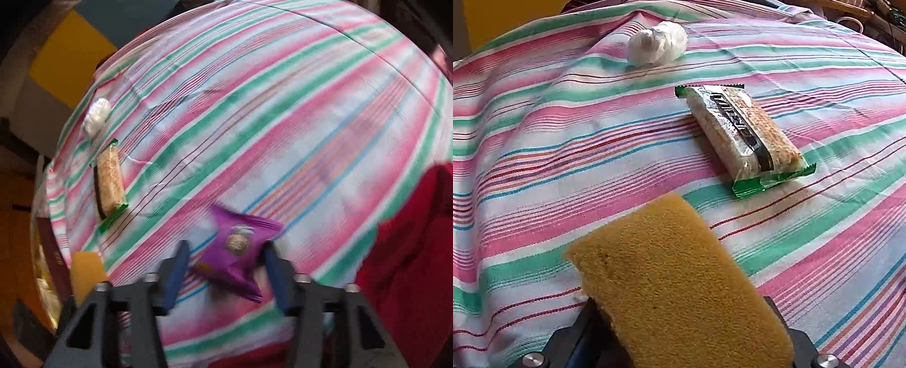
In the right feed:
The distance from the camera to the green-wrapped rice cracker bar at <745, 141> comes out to 17.7 cm.
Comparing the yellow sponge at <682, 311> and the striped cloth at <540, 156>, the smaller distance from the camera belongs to the yellow sponge.
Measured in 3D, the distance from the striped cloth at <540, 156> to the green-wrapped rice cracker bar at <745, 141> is 12.9 cm.
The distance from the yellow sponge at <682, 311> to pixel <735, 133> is 12.8 cm.
